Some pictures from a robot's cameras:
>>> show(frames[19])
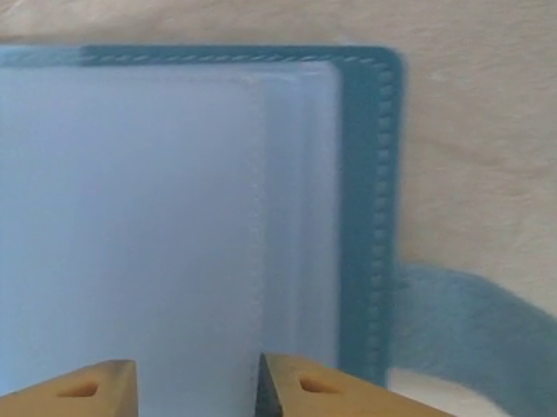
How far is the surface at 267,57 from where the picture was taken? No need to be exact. The surface at 267,57 sits about 11 centimeters away.
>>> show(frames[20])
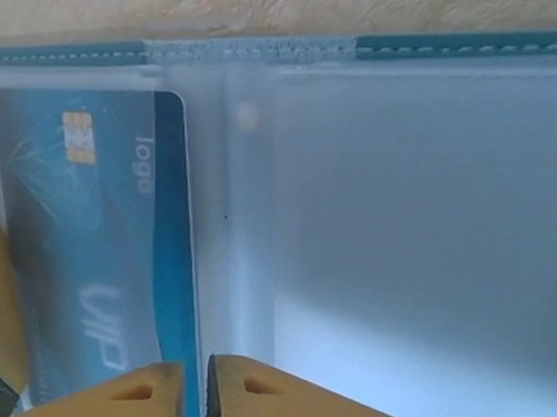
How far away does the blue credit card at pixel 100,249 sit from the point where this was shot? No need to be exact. 14 centimeters, roughly.
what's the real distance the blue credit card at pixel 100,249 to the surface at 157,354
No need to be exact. Roughly 3 centimeters in a straight line.
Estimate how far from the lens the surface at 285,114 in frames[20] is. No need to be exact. Roughly 11 centimeters from the viewpoint.
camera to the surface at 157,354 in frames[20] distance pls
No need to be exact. Roughly 14 centimeters from the viewpoint.
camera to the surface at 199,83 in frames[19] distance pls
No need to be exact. Looks like 11 centimeters.
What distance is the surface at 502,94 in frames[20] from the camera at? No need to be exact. Estimated at 10 centimeters.
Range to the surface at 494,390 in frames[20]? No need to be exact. Depth: 12 centimeters.
